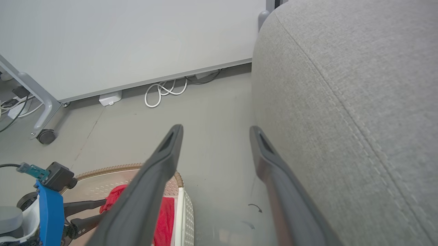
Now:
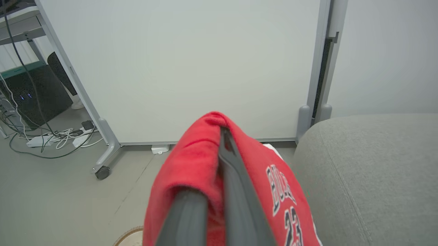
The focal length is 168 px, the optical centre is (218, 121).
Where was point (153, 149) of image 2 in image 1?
[101, 100]
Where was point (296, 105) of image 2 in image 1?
[254, 12]
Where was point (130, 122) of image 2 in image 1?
[58, 70]
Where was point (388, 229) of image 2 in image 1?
[368, 78]
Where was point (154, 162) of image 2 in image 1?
[106, 114]
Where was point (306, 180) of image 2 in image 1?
[262, 75]
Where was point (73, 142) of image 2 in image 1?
[8, 114]
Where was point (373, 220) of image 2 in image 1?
[345, 75]
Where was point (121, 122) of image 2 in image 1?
[48, 72]
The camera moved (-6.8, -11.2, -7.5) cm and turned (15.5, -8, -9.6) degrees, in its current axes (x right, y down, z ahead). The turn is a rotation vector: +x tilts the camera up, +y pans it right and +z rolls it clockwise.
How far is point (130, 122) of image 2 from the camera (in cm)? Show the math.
In image 1: (58, 70)
Lens distortion: too large to triangulate
Depth by eye ≈ 83.2 cm
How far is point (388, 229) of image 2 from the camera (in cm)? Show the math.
In image 1: (368, 78)
Lens distortion: too large to triangulate
Depth by eye ≈ 19.0 cm
